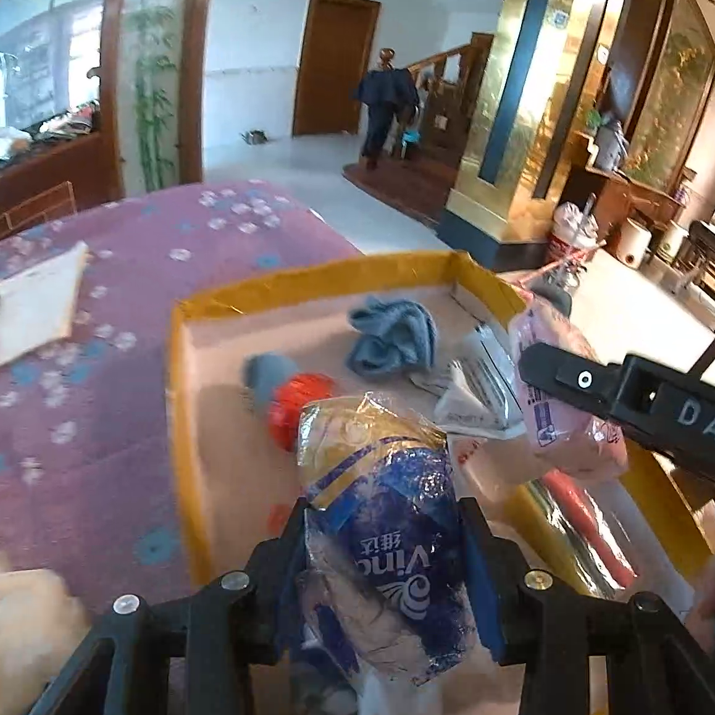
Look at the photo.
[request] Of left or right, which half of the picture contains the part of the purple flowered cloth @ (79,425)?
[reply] left
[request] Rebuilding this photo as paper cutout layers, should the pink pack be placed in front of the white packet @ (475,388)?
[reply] yes
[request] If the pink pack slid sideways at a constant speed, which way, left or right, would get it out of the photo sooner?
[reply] right
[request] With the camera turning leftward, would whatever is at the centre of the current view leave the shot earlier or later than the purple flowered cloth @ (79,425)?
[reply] earlier
